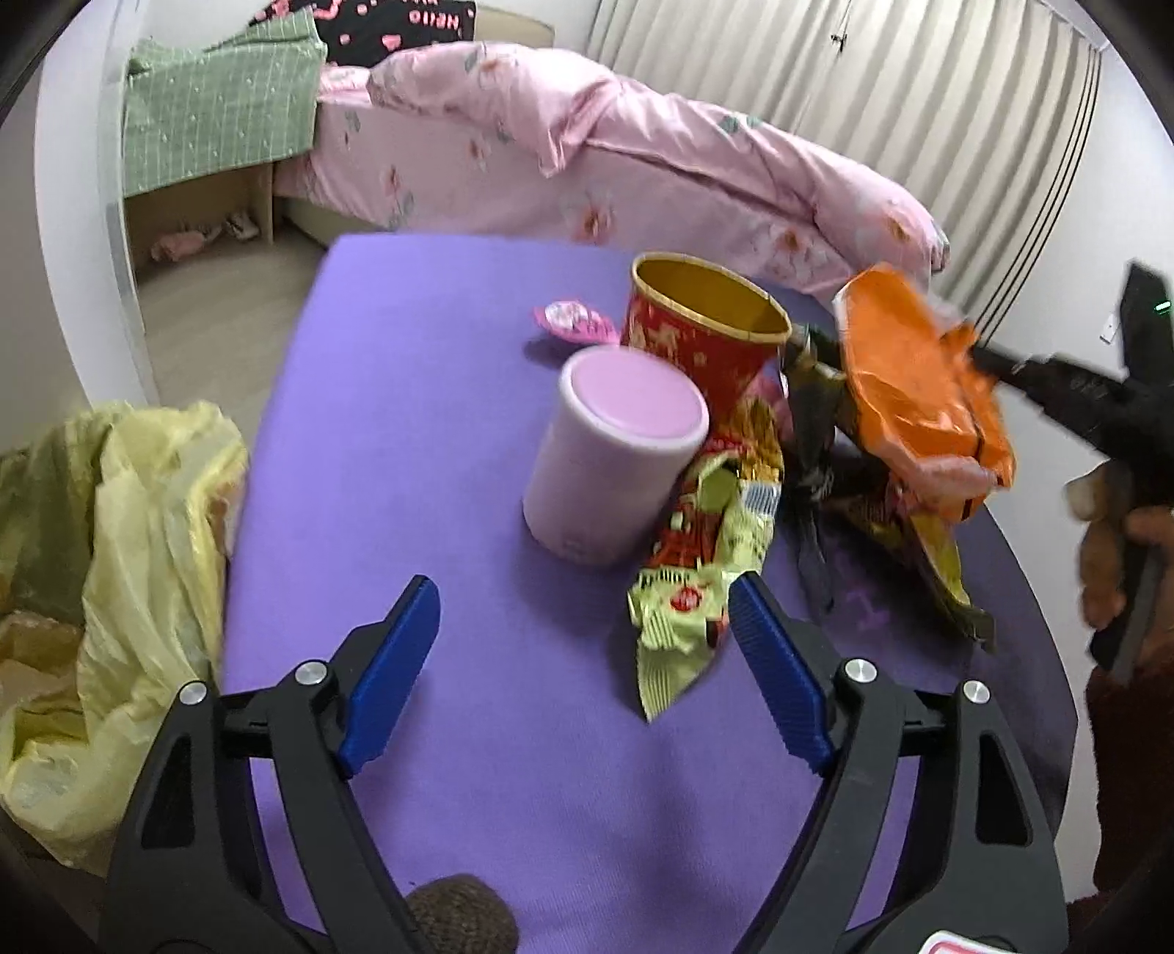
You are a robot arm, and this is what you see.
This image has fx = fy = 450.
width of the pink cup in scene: 4.5 centimeters
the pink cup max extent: 8.0 centimeters
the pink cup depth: 12.9 centimeters
